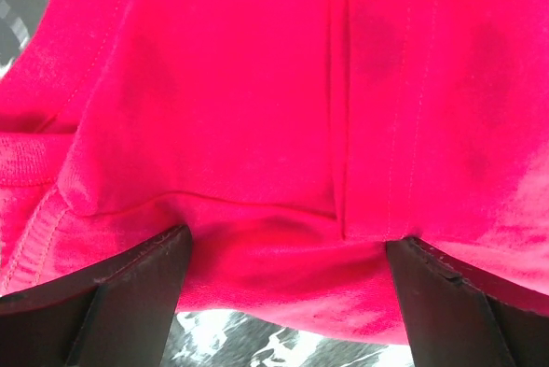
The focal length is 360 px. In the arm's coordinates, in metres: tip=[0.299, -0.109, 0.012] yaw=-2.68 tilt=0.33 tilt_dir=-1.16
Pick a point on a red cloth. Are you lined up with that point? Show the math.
Red cloth: at (310, 114)
Where the gripper would land: (285, 239)
Gap right in the image: about 0.008 m
Gap up in the image: about 0.053 m
Image right, in the arm's axes = (cos(yaw), sin(yaw)) = (cos(-2.68), sin(-2.68)) = (-0.895, -0.445)
Image up, in the arm's axes = (-sin(yaw), cos(yaw)) = (0.445, -0.895)
Move = gap right * image right + gap up * image up = 0.008 * (-0.895, -0.445) + 0.053 * (0.445, -0.895) = (0.016, -0.051) m
Goal = tip + move = (0.299, -0.109) + (0.016, -0.051) = (0.315, -0.160) m
Length of the move = sqrt(0.016^2 + (-0.051)^2) = 0.053 m
Lined up (within 0.02 m)? 0.053 >= 0.02, so no
